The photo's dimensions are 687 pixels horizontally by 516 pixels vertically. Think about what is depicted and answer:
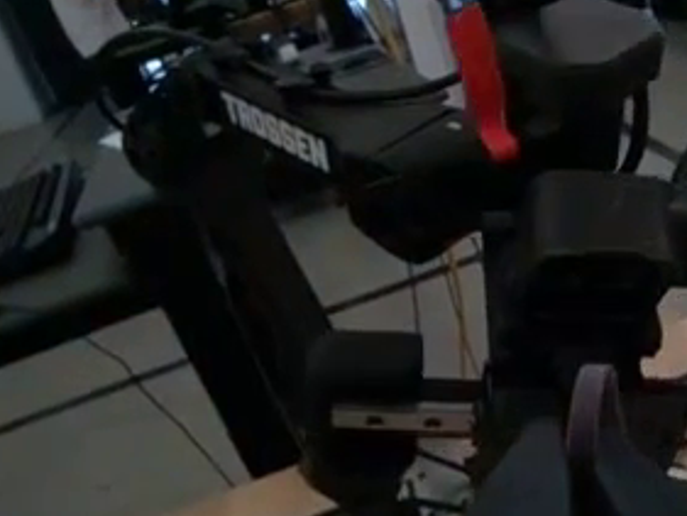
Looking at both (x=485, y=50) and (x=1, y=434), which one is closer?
(x=485, y=50)

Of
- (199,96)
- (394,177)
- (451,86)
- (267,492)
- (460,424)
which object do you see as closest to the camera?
(460,424)

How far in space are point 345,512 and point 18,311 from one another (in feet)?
1.603

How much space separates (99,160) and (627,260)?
3.472ft

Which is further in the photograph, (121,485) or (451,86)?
(121,485)

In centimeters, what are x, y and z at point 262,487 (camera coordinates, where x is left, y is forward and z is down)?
(8.2, 83.5, 24.0)

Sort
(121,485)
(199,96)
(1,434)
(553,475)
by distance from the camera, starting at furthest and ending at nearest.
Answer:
(1,434)
(121,485)
(199,96)
(553,475)

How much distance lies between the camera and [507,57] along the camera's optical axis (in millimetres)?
288

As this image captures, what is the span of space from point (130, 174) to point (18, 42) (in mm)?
5033

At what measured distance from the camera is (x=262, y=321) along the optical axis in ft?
2.025

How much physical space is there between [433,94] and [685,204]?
0.625 ft

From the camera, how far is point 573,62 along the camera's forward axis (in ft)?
0.898

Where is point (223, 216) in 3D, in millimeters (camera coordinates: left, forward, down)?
(79, 572, -27)

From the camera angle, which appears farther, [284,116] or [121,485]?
[121,485]

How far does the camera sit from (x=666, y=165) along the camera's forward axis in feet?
9.795

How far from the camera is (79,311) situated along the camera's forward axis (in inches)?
38.70

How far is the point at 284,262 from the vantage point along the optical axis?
0.597 meters

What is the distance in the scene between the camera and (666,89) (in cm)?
372.4

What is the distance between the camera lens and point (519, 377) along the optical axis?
0.867 feet

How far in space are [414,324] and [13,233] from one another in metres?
1.575

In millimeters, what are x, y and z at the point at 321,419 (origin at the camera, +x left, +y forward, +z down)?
(7, 275, 56)

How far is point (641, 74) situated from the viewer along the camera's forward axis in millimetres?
282

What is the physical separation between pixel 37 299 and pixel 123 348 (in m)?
2.113
